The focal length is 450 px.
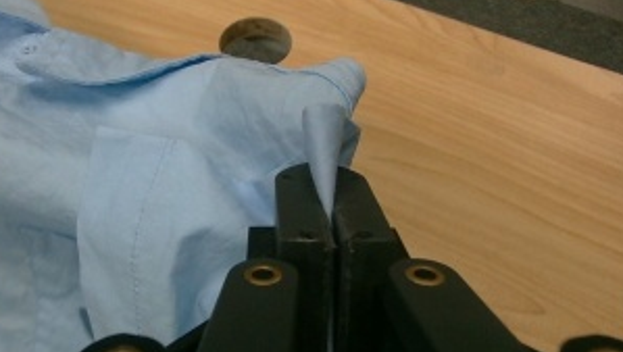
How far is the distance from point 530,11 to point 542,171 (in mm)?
1142

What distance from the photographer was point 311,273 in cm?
8.0

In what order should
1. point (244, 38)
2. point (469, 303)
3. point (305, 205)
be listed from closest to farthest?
point (469, 303) < point (305, 205) < point (244, 38)

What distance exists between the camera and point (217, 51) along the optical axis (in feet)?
0.98

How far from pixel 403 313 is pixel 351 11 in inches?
11.62

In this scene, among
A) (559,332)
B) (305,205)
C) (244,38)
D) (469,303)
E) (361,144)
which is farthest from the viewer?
(244,38)

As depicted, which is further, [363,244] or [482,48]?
[482,48]

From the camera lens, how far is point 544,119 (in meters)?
0.29

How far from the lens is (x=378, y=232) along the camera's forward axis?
8.1 centimetres

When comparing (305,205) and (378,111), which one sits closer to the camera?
(305,205)

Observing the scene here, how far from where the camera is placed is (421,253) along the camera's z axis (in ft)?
0.78

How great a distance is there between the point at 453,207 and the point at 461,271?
36 mm

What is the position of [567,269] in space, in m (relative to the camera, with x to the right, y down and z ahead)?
(0.130, 0.048, 0.240)

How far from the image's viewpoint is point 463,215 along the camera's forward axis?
0.824 ft

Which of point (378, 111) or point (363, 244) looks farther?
point (378, 111)

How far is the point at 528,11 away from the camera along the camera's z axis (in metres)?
1.23

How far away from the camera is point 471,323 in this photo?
0.204 feet

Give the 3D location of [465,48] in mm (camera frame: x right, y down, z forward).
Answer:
(104, -86, 315)

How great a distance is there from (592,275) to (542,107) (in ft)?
0.35

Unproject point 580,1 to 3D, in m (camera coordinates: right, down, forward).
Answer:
(0.714, -0.468, 1.258)

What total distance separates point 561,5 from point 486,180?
1223 millimetres

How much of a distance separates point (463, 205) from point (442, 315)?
20.2 cm

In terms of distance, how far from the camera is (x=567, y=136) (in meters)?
0.28
